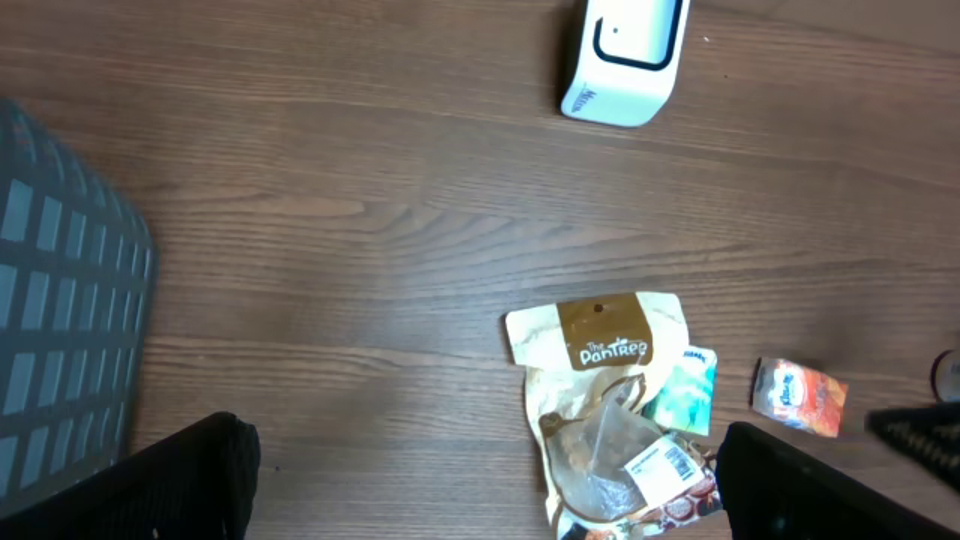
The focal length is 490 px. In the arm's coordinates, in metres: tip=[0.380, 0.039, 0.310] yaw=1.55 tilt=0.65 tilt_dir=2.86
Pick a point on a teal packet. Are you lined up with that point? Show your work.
Teal packet: pixel (678, 410)
Where the gripper would land, going straight down: (404, 374)
Error right in the image ≈ 0.231 m
Error up in the image ≈ -0.027 m
Image right, in the arm's axes = (cos(yaw), sin(yaw)) = (cos(1.55), sin(1.55)) = (0.021, 1.000)
Image up, in the arm's axes = (-sin(yaw), cos(yaw)) = (-1.000, 0.021)
Move = error right · image right + error up · image up = 0.231 · (0.021, 1.000) + (-0.027) · (-1.000, 0.021) = (0.032, 0.230) m
Goal = tip + move = (0.380, 0.039) + (0.032, 0.230) = (0.412, 0.269) m
Distance to move = √(0.032² + 0.230²) = 0.232 m
Lined up (within 0.02 m)? 0.232 ≥ 0.02, so no
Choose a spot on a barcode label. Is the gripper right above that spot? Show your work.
Barcode label: pixel (665, 471)
Where the gripper would land, going straight down: (404, 374)
Error right in the image ≈ 0.195 m
Error up in the image ≈ -0.069 m
Image right, in the arm's axes = (cos(yaw), sin(yaw)) = (cos(1.55), sin(1.55)) = (0.021, 1.000)
Image up, in the arm's axes = (-sin(yaw), cos(yaw)) = (-1.000, 0.021)
Move = error right · image right + error up · image up = 0.195 · (0.021, 1.000) + (-0.069) · (-1.000, 0.021) = (0.073, 0.194) m
Goal = tip + move = (0.380, 0.039) + (0.073, 0.194) = (0.453, 0.233) m
Distance to move = √(0.073² + 0.194²) = 0.207 m
Lined up (within 0.02 m)? 0.207 ≥ 0.02, so no
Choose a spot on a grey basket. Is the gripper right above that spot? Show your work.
Grey basket: pixel (78, 249)
Where the gripper would land, going straight down: (404, 374)
Error right in the image ≈ -0.179 m
Error up in the image ≈ 0.068 m
Image right, in the arm's axes = (cos(yaw), sin(yaw)) = (cos(1.55), sin(1.55)) = (0.021, 1.000)
Image up, in the arm's axes = (-sin(yaw), cos(yaw)) = (-1.000, 0.021)
Move = error right · image right + error up · image up = -0.179 · (0.021, 1.000) + 0.068 · (-1.000, 0.021) = (-0.072, -0.178) m
Goal = tip + move = (0.380, 0.039) + (-0.072, -0.178) = (0.308, -0.139) m
Distance to move = √((-0.072)² + (-0.178)²) = 0.192 m
Lined up (within 0.02 m)? 0.192 ≥ 0.02, so no
